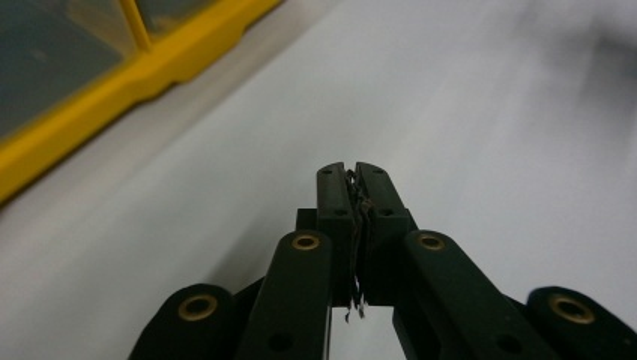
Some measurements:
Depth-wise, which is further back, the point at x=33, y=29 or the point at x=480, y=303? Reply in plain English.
It's the point at x=33, y=29.
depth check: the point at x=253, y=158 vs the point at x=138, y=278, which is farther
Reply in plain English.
the point at x=253, y=158
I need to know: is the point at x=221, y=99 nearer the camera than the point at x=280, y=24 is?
Yes
